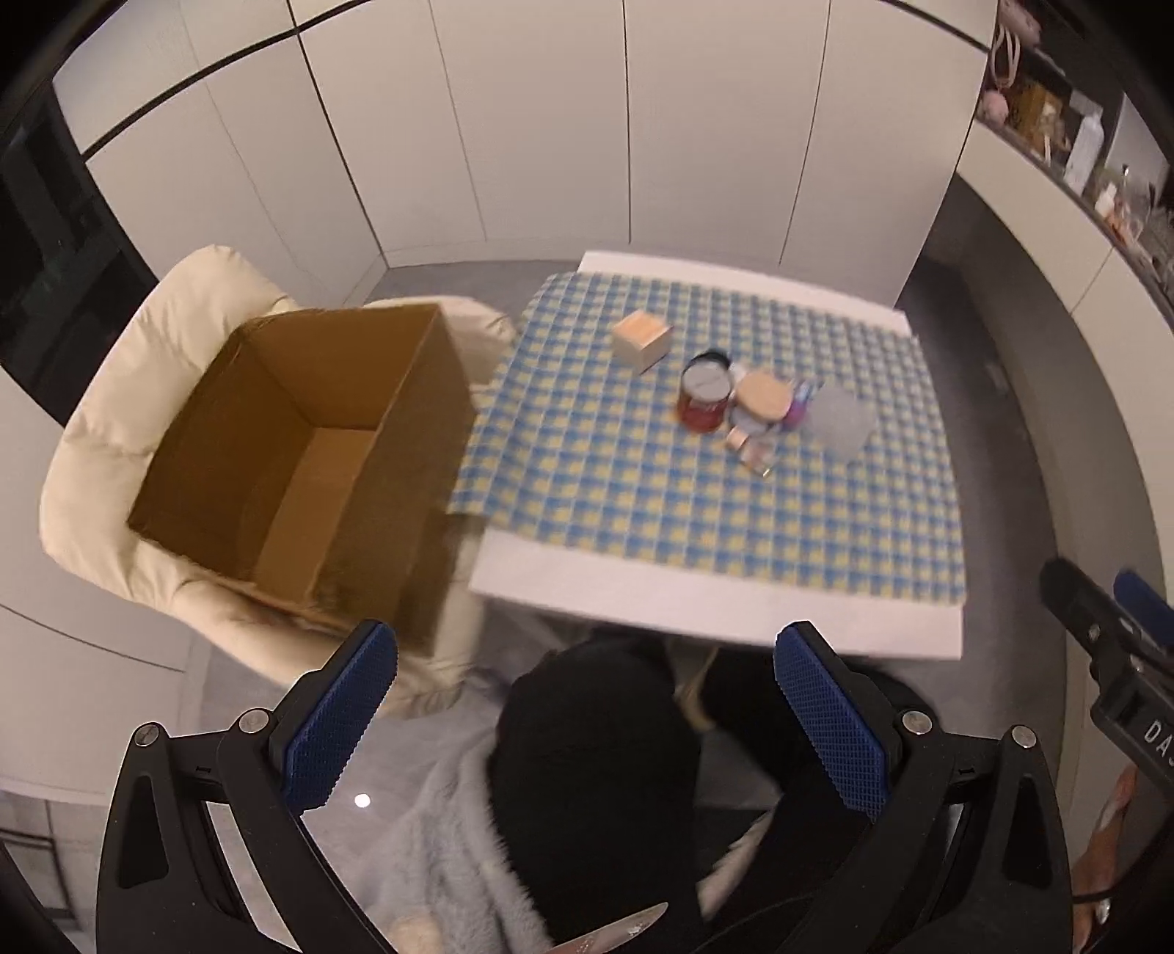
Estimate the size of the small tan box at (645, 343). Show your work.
True span ≈ 7.1 cm
Edge pixels: (621, 319), (661, 359)
Span in the image = sqrt((661 - 621)^2 + (359 - 319)^2) = 57 px
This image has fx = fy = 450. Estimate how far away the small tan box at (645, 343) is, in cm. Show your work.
Depth = focal length * true span / span in the image = 450 * 7.1 / 57 = 56.1 cm
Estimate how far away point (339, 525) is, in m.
0.297
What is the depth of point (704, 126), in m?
0.857
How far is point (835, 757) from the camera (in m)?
0.077
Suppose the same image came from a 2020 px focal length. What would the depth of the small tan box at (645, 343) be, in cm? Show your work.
Depth = focal length * true span / span in the image = 2020 * 7.1 / 57 = 251.6 cm
